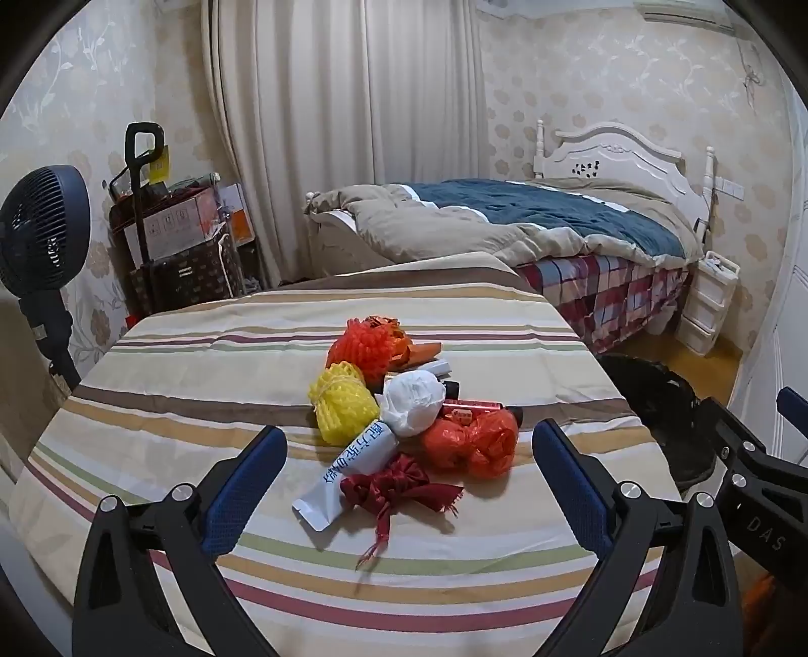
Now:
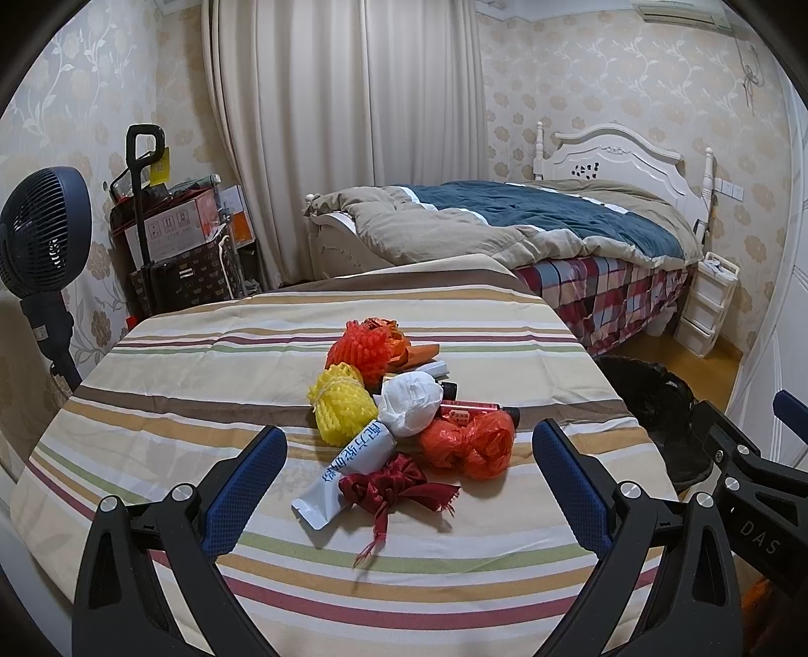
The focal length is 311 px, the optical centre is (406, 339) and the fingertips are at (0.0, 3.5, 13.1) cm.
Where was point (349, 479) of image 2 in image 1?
[350, 480]
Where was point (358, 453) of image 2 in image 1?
[360, 453]
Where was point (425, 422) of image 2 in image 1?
[428, 422]
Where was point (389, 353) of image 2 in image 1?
[391, 352]
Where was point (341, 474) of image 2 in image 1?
[342, 475]
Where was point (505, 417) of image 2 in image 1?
[509, 416]
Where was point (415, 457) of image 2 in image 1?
[417, 457]
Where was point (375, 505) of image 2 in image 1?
[378, 506]
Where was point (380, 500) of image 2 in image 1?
[382, 501]
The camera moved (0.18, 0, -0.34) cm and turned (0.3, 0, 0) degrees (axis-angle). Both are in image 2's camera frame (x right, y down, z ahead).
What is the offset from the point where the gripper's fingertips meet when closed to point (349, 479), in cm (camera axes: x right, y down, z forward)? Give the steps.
Same point in image 1: (350, 480)
Lens distortion: small
Without the rotation = (350, 480) rotated by (-0.3, 0, 0) degrees = (350, 482)
Disparity in y = 482 − 479 = 3 px, too small to triangulate
Estimated depth ≈ 18.5 cm
Right of the camera ≈ -3.7 cm
Down from the camera ≈ 9.1 cm
Offset = (right, down, depth) − fingertips = (-3.7, 9.1, 18.5) − (0.0, 3.5, 13.1) = (-3.7, 5.6, 5.4) cm
If I closed now, would that point be between the fingertips? no
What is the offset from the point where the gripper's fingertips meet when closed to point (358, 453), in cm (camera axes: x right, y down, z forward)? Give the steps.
Same point in image 1: (360, 453)
Lens distortion: small
Without the rotation = (360, 453) rotated by (-0.3, 0, 0) degrees = (360, 455)
Disparity in x = 360 − 358 = 2 px, too small to triangulate
Estimated depth ≈ 20.6 cm
Right of the camera ≈ -3.3 cm
Down from the camera ≈ 8.0 cm
Offset = (right, down, depth) − fingertips = (-3.3, 8.0, 20.6) − (0.0, 3.5, 13.1) = (-3.3, 4.5, 7.5) cm
If I closed now, would that point be between the fingertips? no
